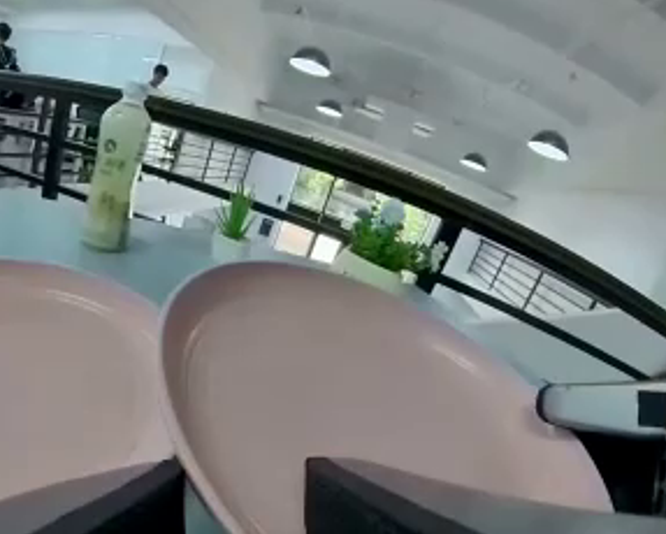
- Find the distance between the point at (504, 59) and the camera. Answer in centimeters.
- 449.2 centimeters
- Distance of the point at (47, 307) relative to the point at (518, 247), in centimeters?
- 111.2 centimeters
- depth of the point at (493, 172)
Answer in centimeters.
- 667.7 centimeters
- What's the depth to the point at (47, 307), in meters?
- 0.217 meters
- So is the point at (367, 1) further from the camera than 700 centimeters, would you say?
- No
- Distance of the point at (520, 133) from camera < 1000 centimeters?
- Yes
